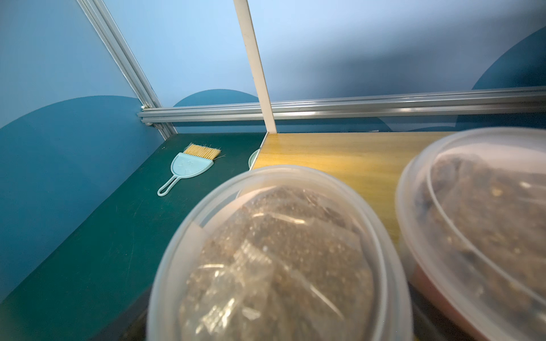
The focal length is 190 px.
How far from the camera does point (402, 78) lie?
1.213 feet

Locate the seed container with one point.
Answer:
(277, 259)

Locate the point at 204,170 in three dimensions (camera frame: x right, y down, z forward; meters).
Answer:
(-0.168, 0.019, 0.471)

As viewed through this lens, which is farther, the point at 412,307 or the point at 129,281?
the point at 129,281

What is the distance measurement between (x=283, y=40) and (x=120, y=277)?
0.50m

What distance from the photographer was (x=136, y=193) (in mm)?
466

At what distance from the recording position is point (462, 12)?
0.29 m

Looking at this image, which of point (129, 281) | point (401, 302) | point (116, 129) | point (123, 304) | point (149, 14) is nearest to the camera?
point (401, 302)

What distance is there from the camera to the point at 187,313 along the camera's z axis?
60 mm

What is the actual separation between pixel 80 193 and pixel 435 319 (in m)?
0.60

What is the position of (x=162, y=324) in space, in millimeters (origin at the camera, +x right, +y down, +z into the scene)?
(-35, 48, 61)

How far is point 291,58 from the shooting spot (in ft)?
1.33

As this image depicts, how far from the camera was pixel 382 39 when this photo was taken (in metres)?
0.34

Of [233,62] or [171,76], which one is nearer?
[233,62]

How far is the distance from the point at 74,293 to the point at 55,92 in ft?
1.19

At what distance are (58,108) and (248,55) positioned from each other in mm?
467

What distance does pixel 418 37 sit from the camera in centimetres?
32.6

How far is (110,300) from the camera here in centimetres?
28.9
